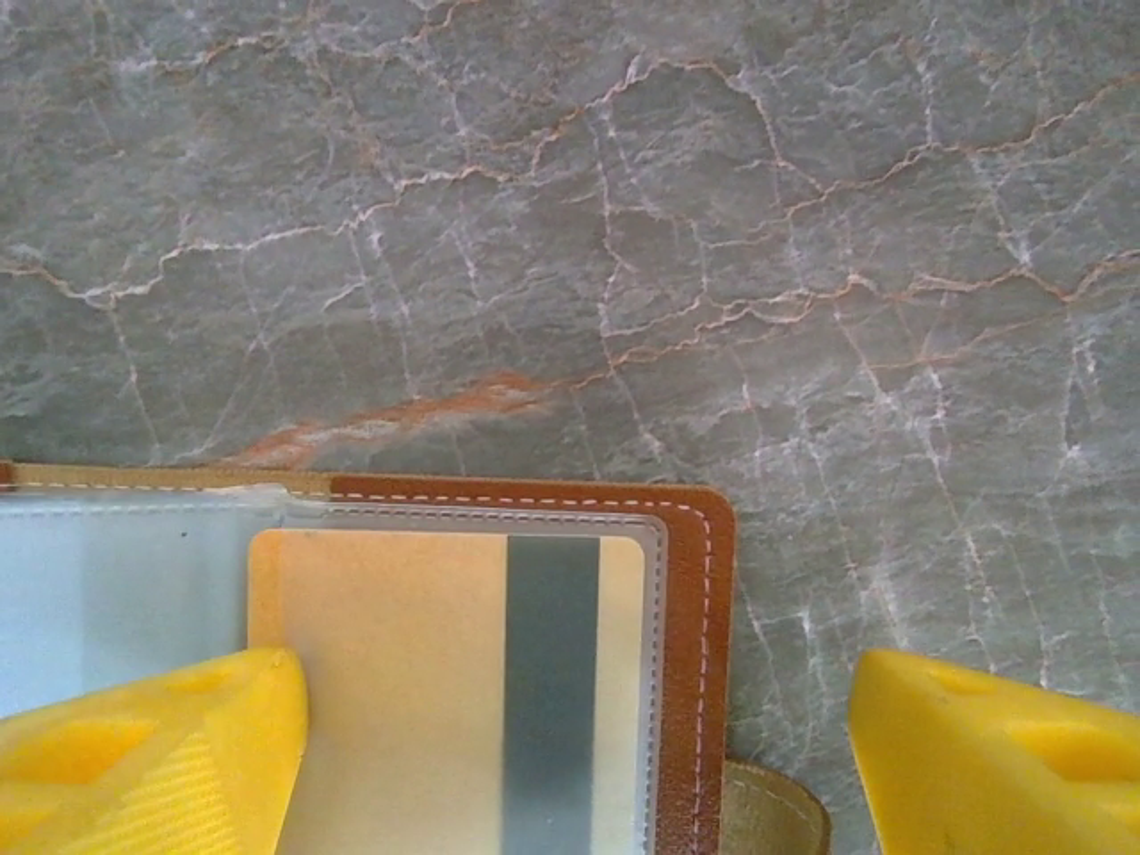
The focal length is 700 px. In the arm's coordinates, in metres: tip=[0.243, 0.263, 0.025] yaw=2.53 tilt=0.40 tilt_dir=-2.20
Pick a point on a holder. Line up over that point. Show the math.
Holder: at (699, 677)
Spot straight below the gripper: (579, 671)
Offset right in the image ≈ 0.017 m
Offset up in the image ≈ -0.002 m
Image right, in the arm's axes = (cos(yaw), sin(yaw)) = (cos(2.53), sin(2.53)) = (-0.819, 0.574)
Image up, in the arm's axes = (-sin(yaw), cos(yaw)) = (-0.574, -0.819)
Move = offset right · image right + offset up · image up = 0.017 · (-0.819, 0.574) + (-0.002) · (-0.574, -0.819) = (-0.013, 0.011) m
New position = tip + move = (0.243, 0.263) + (-0.013, 0.011) = (0.230, 0.274) m
Distance to move = √((-0.013)² + 0.011²) = 0.017 m
Lined up already (within 0.02 m)? 0.017 < 0.02, so yes
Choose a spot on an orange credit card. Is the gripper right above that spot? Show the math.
Orange credit card: at (447, 684)
Spot straight below the gripper: (579, 671)
Offset right in the image ≈ -0.018 m
Offset up in the image ≈ -0.002 m
Image right, in the arm's axes = (cos(yaw), sin(yaw)) = (cos(2.53), sin(2.53)) = (-0.819, 0.574)
Image up, in the arm's axes = (-sin(yaw), cos(yaw)) = (-0.574, -0.819)
Move = offset right · image right + offset up · image up = -0.018 · (-0.819, 0.574) + (-0.002) · (-0.574, -0.819) = (0.016, -0.009) m
New position = tip + move = (0.243, 0.263) + (0.016, -0.009) = (0.259, 0.254) m
Distance to move = √(0.016² + (-0.009)²) = 0.018 m
Lined up (within 0.02 m)? 0.018 < 0.02, so yes
